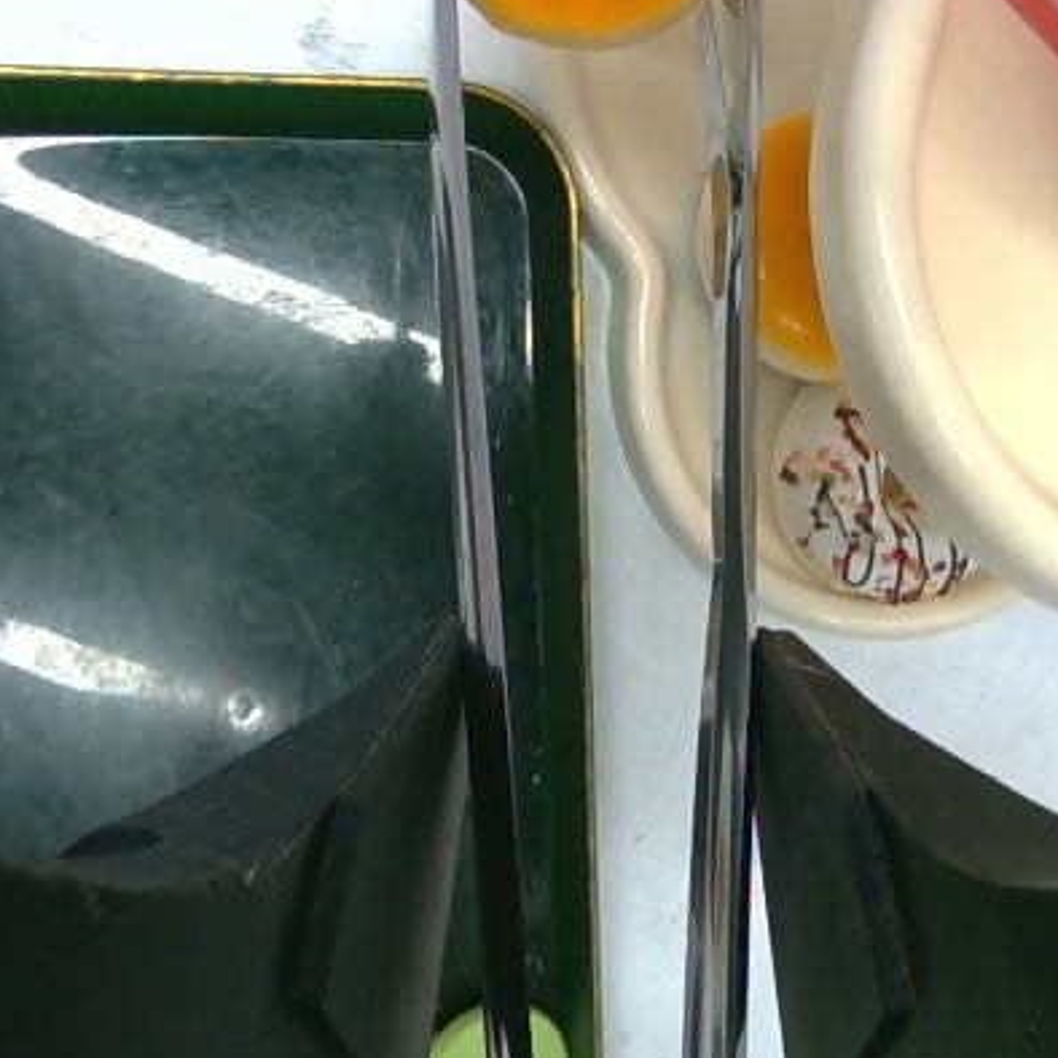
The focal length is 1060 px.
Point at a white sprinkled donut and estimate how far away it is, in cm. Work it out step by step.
Location: (855, 530)
Opposite edges: (784, 425), (914, 599)
Size in the image = √((914 − 784)² + (599 − 425)²) = 217 px
Actual size ≈ 6.0 cm
Distance from the camera = focal length × actual size ÷ size in the image = 1060 × 6.0 ÷ 217 = 29.3 cm
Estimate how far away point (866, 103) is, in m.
0.15
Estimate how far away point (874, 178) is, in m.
0.15
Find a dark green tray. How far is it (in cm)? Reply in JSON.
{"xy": [89, 401], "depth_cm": 26.3}
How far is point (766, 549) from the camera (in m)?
0.30
